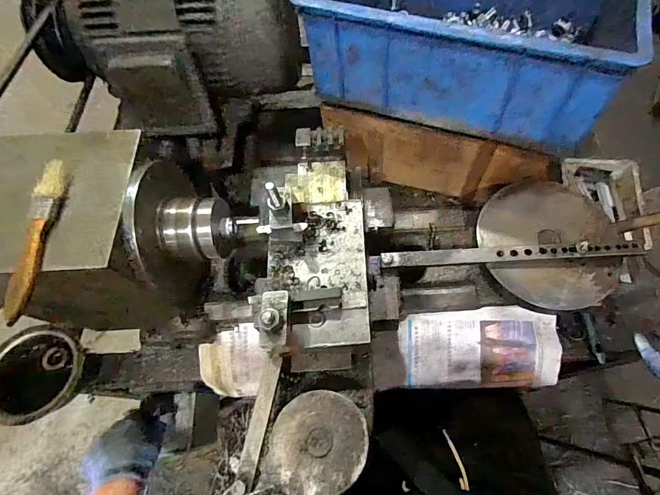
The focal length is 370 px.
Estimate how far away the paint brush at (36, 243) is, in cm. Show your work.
Opposite edges: (61, 160), (5, 324)
True size parallel to the image plane ≈ 15.0 cm
Size in the image = √((61 − 5)² + (324 − 160)²) = 173 px
Depth = focal length × true size / size in the image = 370 × 15.0 / 173 = 32.1 cm
